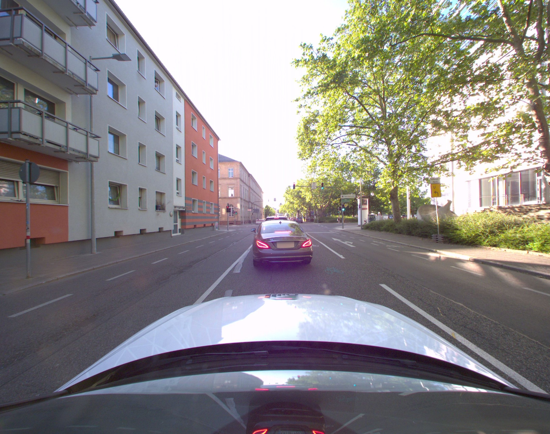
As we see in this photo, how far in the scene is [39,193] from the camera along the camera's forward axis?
25.0ft

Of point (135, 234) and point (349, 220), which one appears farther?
point (349, 220)

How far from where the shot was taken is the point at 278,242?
5.80m

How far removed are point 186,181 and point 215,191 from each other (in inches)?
314

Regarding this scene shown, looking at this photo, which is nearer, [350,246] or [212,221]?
[350,246]

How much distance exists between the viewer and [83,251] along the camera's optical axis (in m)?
9.00

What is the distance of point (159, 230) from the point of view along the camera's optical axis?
1476 centimetres

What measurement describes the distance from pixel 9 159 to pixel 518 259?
16.5m

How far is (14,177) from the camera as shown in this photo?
22.4ft

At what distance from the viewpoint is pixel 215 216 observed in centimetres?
2646

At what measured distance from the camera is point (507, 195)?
21067mm

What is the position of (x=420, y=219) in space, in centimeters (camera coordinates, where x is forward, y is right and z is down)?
(1396, 957, 27)

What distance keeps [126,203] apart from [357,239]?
14.2 metres

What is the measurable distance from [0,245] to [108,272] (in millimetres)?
3283

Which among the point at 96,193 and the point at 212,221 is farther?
the point at 212,221

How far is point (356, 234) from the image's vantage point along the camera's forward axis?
61.4 ft

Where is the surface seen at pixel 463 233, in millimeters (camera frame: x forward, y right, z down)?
(9758, 8757, 835)

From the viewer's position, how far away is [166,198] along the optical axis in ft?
50.3

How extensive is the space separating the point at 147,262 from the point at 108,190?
17.5ft

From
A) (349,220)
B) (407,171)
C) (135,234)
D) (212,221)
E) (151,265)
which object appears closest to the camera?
(151,265)

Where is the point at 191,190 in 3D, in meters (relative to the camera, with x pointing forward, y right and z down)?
(19.50, -8.30, -2.40)

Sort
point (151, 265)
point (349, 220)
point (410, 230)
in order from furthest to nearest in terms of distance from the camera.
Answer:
point (349, 220) → point (410, 230) → point (151, 265)

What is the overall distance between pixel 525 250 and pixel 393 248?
13.9 ft
